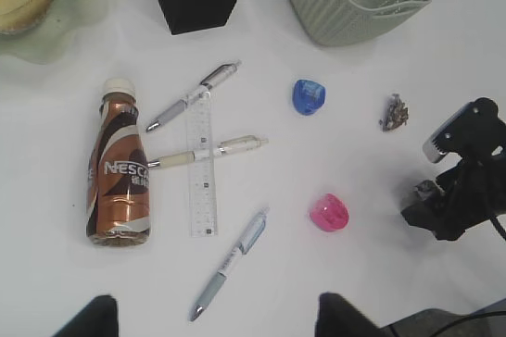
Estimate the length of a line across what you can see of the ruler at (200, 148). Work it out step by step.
Actual span ≈ 16.4 cm
Endpoints: (198, 90), (204, 236)
Span in pixels = sqrt((204 - 198)^2 + (236 - 90)^2) = 146 px
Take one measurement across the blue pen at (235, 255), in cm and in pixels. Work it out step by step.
Actual span ≈ 14.8 cm
Endpoints: (192, 320), (268, 209)
Span in pixels = sqrt((268 - 192)^2 + (320 - 209)^2) = 135 px
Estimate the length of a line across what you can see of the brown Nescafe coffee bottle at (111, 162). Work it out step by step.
Actual span ≈ 5.1 cm
Endpoints: (90, 162), (146, 162)
Span in pixels = 146 - 90 = 56 px
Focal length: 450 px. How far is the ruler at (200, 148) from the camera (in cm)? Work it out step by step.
Depth = focal length * actual span / span in pixels = 450 * 16.4 / 146 = 50.5 cm
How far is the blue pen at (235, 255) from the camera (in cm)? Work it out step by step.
Depth = focal length * actual span / span in pixels = 450 * 14.8 / 135 = 49.3 cm
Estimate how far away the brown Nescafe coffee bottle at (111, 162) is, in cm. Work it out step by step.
Depth = focal length * actual span / span in pixels = 450 * 5.1 / 56 = 41.0 cm
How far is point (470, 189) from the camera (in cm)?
43.4
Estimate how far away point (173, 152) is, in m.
0.489
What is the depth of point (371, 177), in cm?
55.5
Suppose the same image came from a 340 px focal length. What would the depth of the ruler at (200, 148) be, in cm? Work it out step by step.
Depth = focal length * actual span / span in pixels = 340 * 16.4 / 146 = 38.2 cm
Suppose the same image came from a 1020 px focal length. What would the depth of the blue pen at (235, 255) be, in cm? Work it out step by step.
Depth = focal length * actual span / span in pixels = 1020 * 14.8 / 135 = 111.8 cm
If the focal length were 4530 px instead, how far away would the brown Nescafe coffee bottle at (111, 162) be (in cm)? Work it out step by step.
Depth = focal length * actual span / span in pixels = 4530 * 5.1 / 56 = 412.6 cm
